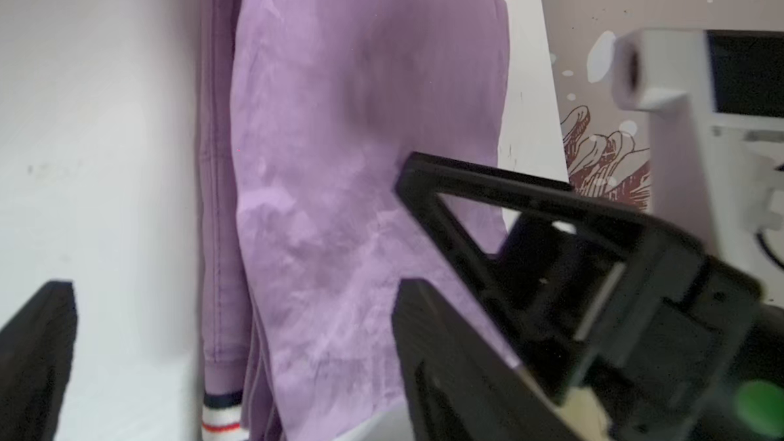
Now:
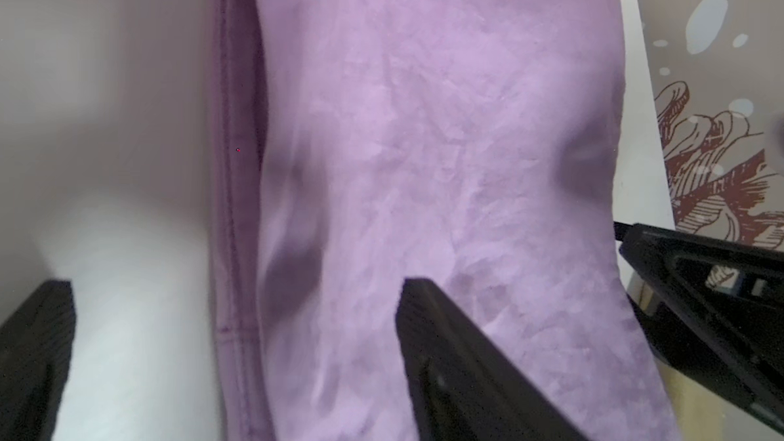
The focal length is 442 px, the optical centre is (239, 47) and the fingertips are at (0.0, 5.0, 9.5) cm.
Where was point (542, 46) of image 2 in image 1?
[440, 38]
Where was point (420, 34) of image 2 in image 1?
out of view
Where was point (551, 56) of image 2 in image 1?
[447, 47]
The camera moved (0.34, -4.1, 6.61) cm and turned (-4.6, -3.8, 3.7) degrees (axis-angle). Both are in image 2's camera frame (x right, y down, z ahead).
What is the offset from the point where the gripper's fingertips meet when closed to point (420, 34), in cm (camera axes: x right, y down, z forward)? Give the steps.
Same point in image 1: out of view, so can't triangulate
Depth by eye ≈ 15.1 cm
Right of the camera = (x - centre x) × depth / focal length = (420 - 239) × 15.1 / 442 = 6.2 cm
Down from the camera = (y - centre y) × depth / focal length = (34 - 47) × 15.1 / 442 = -0.4 cm
Offset = (right, down, depth) - fingertips = (6.2, -0.4, 15.1) - (0.0, 5.0, 9.5) = (6.2, -5.4, 5.6) cm
Between the fingers? no
